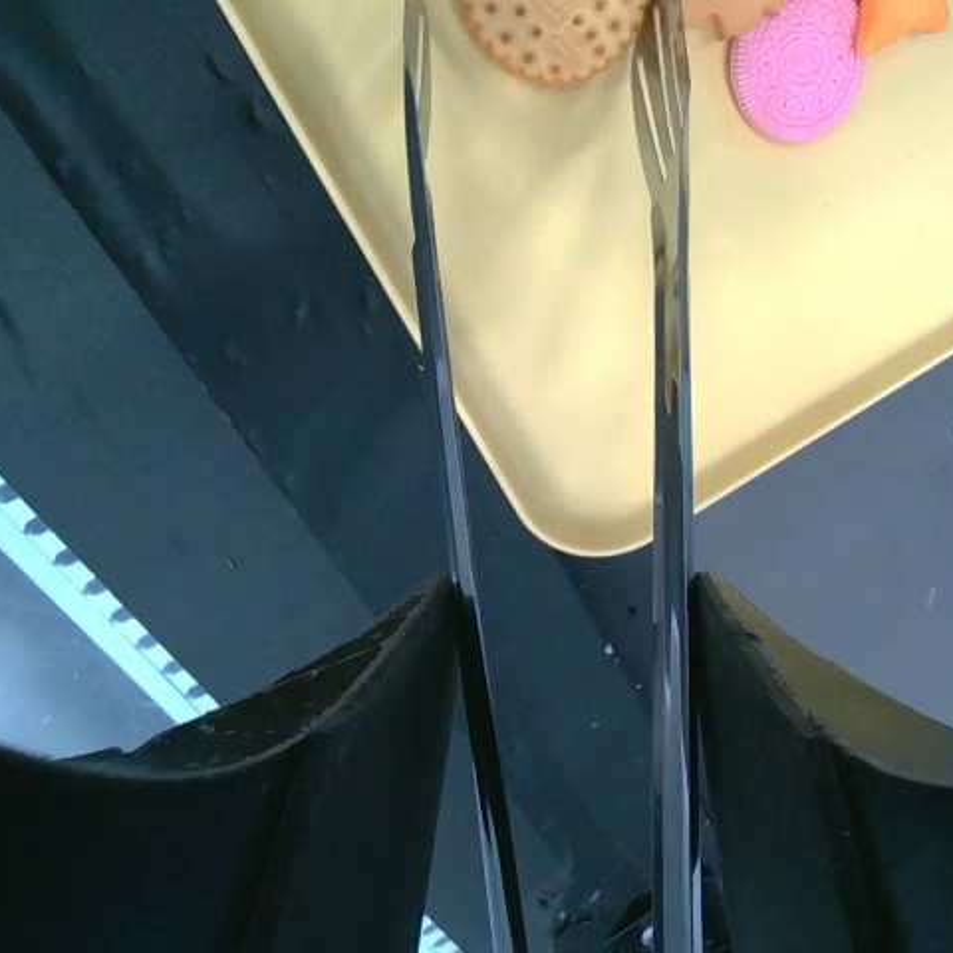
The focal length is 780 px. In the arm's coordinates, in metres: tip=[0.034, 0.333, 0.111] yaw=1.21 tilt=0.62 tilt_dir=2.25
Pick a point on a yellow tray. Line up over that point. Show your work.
Yellow tray: pixel (858, 253)
Where the gripper would land: (471, 450)
Error right in the image ≈ 0.133 m
Error up in the image ≈ 0.056 m
Image right, in the arm's axes = (cos(yaw), sin(yaw)) = (cos(1.21), sin(1.21)) = (0.353, 0.936)
Image up, in the arm's axes = (-sin(yaw), cos(yaw)) = (-0.936, 0.353)
Move = error right × image right + error up × image up = 0.133 × (0.353, 0.936) + 0.056 × (-0.936, 0.353) = (-0.005, 0.144) m
New position = tip + move = (0.034, 0.333) + (-0.005, 0.144) = (0.029, 0.477) m
Length of the move = √((-0.005)² + 0.144²) = 0.144 m
Lined up to begin with (within 0.02 m)? 0.144 ≥ 0.02, so no
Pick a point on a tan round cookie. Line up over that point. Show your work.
Tan round cookie: pixel (548, 40)
Where the gripper would land: (471, 450)
Error right in the image ≈ 0.020 m
Error up in the image ≈ 0.107 m
Image right, in the arm's axes = (cos(yaw), sin(yaw)) = (cos(1.21), sin(1.21)) = (0.353, 0.936)
Image up, in the arm's axes = (-sin(yaw), cos(yaw)) = (-0.936, 0.353)
Move = error right × image right + error up × image up = 0.020 × (0.353, 0.936) + 0.107 × (-0.936, 0.353) = (-0.093, 0.056) m
New position = tip + move = (0.034, 0.333) + (-0.093, 0.056) = (-0.059, 0.389) m
Length of the move = √((-0.093)² + 0.056²) = 0.109 m
Lined up to begin with (within 0.02 m)? 0.109 ≥ 0.02, so no
